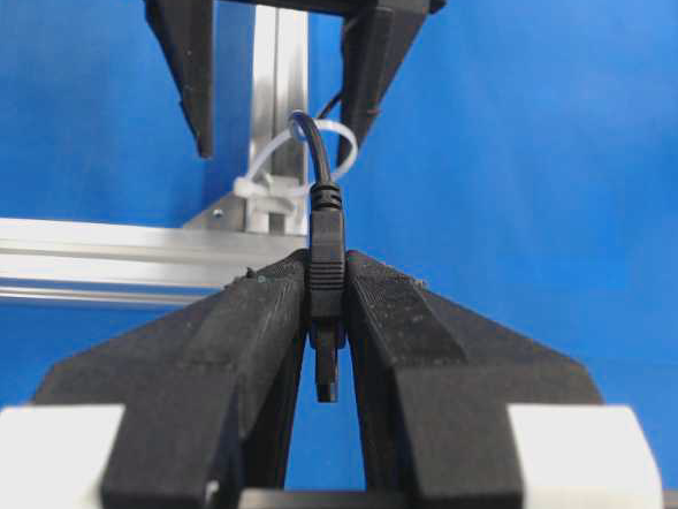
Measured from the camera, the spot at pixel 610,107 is 471 millimeters away.
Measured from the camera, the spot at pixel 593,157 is 446 millimeters away.
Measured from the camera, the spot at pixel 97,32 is 423 millimeters away.
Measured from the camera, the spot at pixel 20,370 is 318 millimeters away.
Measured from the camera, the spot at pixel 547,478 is 62 millimeters away.
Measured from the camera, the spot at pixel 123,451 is 63 millimeters away.
